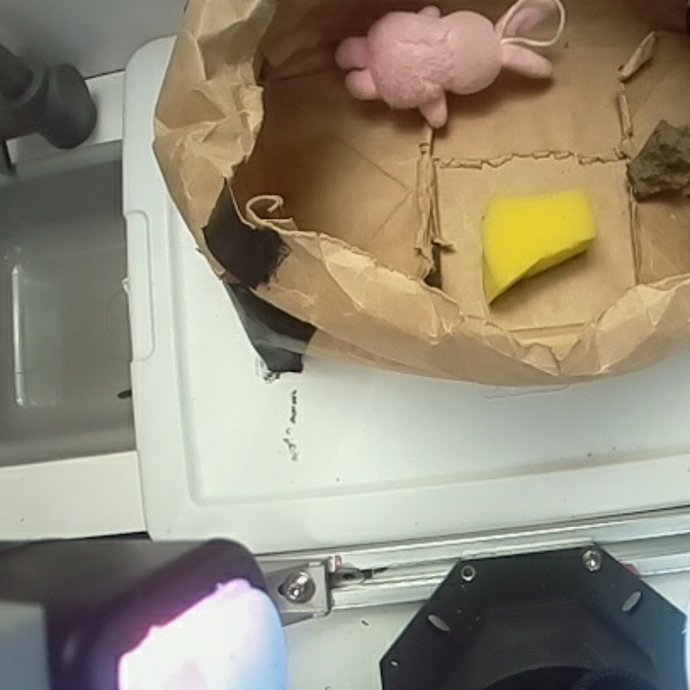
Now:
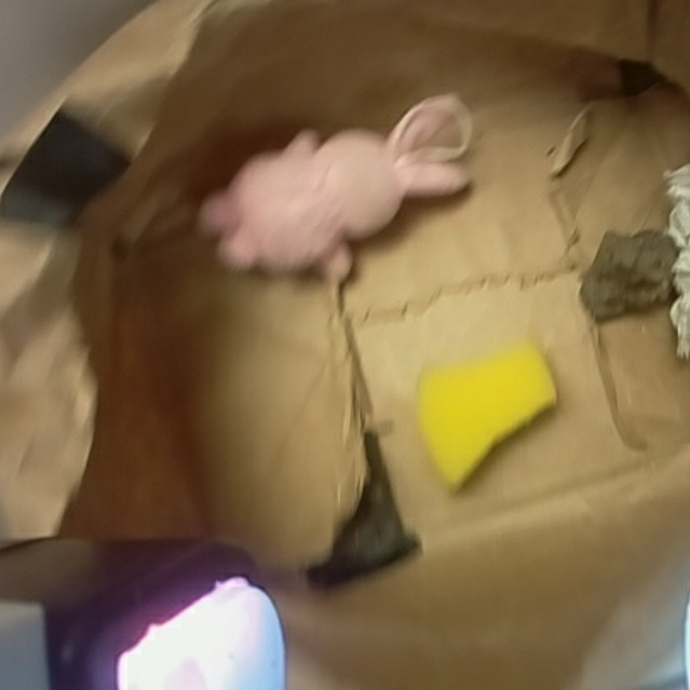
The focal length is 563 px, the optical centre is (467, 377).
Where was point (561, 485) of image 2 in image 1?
[583, 323]
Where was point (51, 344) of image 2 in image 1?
[236, 77]
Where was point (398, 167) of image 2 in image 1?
[503, 43]
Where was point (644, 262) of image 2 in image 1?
[683, 145]
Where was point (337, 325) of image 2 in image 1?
[426, 162]
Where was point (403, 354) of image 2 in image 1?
[474, 197]
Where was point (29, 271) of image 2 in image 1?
[241, 11]
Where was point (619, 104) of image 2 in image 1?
[682, 39]
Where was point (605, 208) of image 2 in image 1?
[658, 115]
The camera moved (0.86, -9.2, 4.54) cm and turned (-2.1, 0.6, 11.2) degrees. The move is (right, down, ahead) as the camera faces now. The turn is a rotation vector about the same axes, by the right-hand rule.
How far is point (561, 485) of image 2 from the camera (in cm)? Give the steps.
Match in image 1: (583, 323)
Lens distortion: small
Corrected for the turn = (583, 323) rotated by (2.1, -0.6, -11.2) degrees = (563, 281)
Disparity in y = 281 − 485 = -204 px
Pixels from centre = 281 − 377 = -96 px
Depth = (focal length × move down − pixels from centre × move ahead) ÷ disparity = (563 × (-9.2) − (-96) × 4.54) ÷ (-204) = (-5179.6 − (-435.84)) ÷ (-204) = -4743.76 ÷ (-204) = 23.3 cm
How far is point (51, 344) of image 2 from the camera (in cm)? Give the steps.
Match in image 1: (236, 77)
Lens distortion: too large to triangulate
Depth by eye ≈ 15.1 cm
